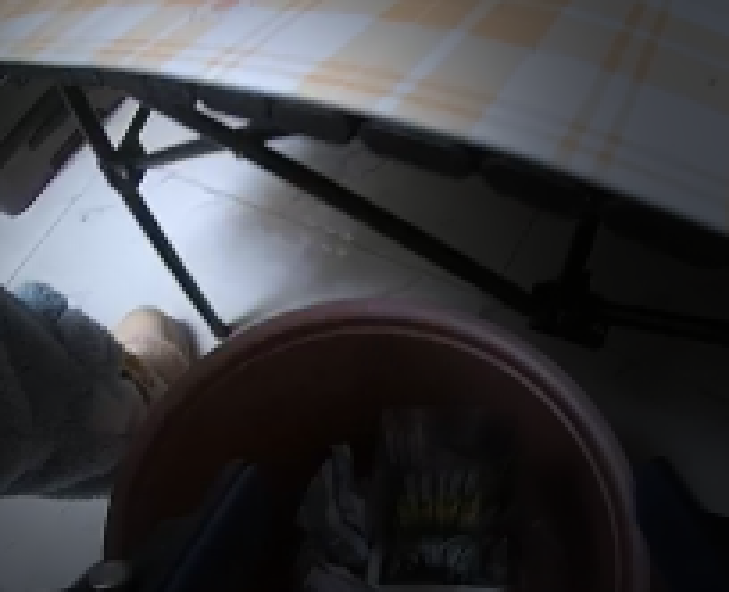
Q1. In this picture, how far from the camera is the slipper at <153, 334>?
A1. approx. 63.0 cm

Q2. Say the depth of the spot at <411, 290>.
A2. approx. 68.5 cm

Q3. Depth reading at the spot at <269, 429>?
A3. approx. 32.3 cm

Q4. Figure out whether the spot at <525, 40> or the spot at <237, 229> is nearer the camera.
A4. the spot at <525, 40>

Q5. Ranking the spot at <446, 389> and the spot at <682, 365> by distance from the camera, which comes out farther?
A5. the spot at <682, 365>

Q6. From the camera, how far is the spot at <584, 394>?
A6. approx. 23.0 cm

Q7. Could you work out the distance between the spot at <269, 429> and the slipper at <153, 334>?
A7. approx. 37.2 cm

